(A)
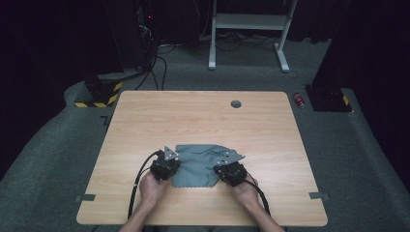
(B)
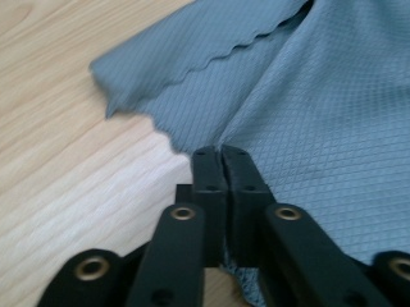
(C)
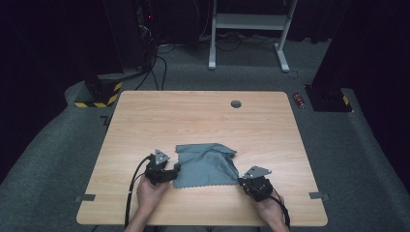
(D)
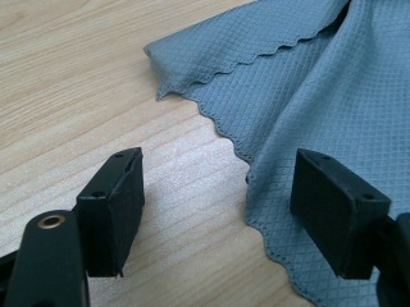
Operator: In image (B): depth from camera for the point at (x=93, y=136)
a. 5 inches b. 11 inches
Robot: a. 5 inches
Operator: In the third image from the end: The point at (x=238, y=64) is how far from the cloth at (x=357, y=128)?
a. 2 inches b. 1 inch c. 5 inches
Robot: a. 2 inches
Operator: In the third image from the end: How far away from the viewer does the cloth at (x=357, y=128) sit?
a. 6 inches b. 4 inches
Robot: b. 4 inches
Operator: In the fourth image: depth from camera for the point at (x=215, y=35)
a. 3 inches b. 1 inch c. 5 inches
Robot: c. 5 inches
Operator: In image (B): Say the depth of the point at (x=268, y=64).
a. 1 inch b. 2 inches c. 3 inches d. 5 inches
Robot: d. 5 inches
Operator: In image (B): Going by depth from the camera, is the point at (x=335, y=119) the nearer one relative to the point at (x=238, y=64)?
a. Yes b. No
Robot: a. Yes
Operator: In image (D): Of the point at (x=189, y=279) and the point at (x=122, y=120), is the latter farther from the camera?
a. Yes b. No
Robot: a. Yes
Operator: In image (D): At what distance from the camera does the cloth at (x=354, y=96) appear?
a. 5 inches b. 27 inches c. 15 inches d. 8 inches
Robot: a. 5 inches
